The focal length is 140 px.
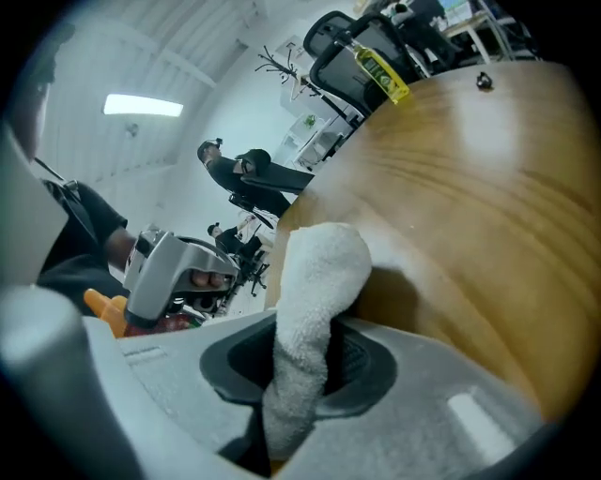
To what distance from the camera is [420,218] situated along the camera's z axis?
0.100 metres

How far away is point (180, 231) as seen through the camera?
283.6 cm

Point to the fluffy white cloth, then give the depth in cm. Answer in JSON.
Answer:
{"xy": [315, 301], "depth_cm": 6.9}

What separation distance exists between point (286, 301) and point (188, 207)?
359.0 centimetres

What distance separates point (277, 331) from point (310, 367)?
2.9 cm

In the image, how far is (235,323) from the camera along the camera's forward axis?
0.069 metres

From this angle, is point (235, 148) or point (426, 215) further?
point (235, 148)

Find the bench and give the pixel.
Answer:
(452, 217)

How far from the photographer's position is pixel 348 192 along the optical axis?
0.708ft

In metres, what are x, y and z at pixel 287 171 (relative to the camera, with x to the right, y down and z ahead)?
(-0.096, -0.467, 0.890)

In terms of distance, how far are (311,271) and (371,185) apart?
0.166m

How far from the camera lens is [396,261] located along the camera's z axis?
0.339 ft

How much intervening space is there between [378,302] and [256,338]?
3.59 inches

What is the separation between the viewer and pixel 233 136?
196.2 centimetres

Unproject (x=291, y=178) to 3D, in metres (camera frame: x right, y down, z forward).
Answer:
(-0.062, -0.362, 0.784)

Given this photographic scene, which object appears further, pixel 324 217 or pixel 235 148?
pixel 235 148

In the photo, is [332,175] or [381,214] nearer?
[381,214]

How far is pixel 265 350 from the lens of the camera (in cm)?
6.8

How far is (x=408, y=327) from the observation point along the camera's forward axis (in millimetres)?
72
